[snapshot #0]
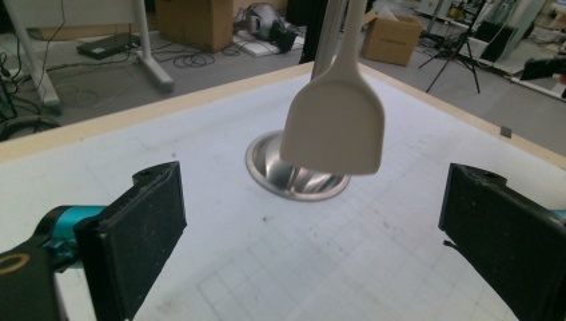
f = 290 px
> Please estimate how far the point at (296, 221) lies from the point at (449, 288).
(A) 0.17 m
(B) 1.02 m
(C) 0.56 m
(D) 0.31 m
(A) 0.17 m
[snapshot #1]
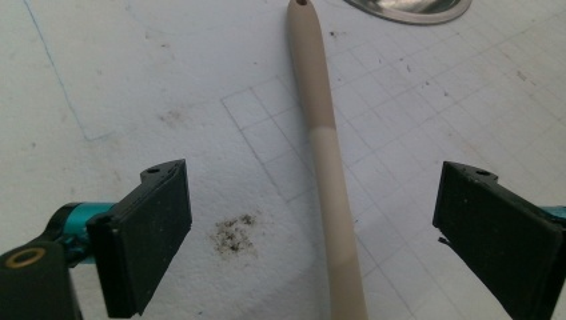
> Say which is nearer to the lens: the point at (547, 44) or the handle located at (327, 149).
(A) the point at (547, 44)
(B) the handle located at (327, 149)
(B) the handle located at (327, 149)
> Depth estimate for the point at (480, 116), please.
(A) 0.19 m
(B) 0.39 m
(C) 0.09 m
(A) 0.19 m
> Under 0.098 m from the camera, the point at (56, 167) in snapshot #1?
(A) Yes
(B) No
(B) No
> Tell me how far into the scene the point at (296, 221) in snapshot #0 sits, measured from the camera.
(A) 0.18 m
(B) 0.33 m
(B) 0.33 m
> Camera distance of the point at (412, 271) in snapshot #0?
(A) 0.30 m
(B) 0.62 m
(A) 0.30 m
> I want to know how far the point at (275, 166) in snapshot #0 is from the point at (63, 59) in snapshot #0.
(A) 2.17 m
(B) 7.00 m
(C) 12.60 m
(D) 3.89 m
(A) 2.17 m
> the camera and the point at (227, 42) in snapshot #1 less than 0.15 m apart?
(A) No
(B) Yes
(A) No
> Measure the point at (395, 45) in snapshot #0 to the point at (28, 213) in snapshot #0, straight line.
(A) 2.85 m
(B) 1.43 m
(A) 2.85 m
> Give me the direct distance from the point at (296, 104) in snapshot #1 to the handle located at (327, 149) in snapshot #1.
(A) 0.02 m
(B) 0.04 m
(B) 0.04 m
